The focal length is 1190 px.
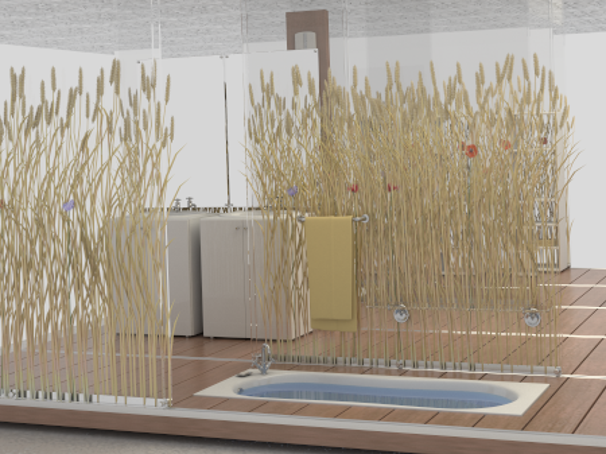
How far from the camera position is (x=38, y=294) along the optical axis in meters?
6.14

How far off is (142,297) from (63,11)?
4.88ft

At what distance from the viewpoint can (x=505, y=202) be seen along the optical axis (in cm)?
645

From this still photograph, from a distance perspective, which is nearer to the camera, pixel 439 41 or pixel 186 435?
pixel 186 435

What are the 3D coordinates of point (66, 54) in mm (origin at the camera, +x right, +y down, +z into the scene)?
(-1193, -869, 5965)

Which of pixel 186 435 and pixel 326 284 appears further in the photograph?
pixel 326 284

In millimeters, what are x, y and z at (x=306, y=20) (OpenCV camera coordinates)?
(19, -1183, 6796)

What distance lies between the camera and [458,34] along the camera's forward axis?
21.2ft

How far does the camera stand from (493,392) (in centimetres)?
626

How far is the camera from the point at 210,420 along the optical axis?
5.84 meters

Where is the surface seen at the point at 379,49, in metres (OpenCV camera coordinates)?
(0.43, -1.00, 6.64)

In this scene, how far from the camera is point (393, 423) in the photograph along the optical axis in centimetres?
552

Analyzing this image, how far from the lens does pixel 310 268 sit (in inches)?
268

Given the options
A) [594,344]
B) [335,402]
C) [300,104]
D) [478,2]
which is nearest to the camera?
[335,402]

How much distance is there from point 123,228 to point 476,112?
6.59 feet

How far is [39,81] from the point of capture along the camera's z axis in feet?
19.8

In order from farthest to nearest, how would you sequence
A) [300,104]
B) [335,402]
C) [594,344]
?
[594,344] → [300,104] → [335,402]

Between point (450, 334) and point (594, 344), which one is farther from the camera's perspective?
point (594, 344)

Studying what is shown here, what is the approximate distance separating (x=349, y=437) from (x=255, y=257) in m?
1.74

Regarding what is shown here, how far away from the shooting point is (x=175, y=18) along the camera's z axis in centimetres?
851

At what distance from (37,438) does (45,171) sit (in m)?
1.35

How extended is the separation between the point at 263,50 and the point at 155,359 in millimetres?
2014

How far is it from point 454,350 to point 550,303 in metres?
0.60
